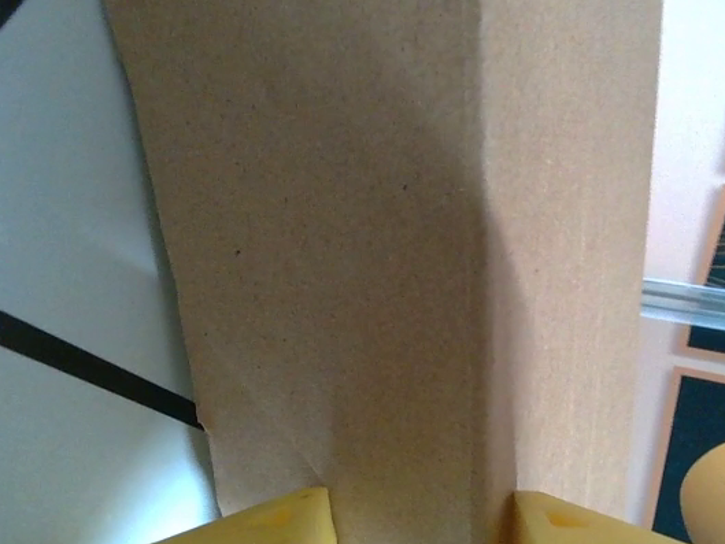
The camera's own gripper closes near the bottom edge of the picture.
Is the cardboard near (400, 177) left or right of the gripper, and by how much? Give it in inches. Answer in a sentence. Answer: Relative to the jaws, the side-to-side position of the cardboard near (400, 177) is 0.1 inches to the left.
To point my fingers straight at the cardboard near (400, 177), up or down in my image? Answer in a sentence. Answer: In the camera picture, the jaws need to travel toward the cardboard near (400, 177) by going up.
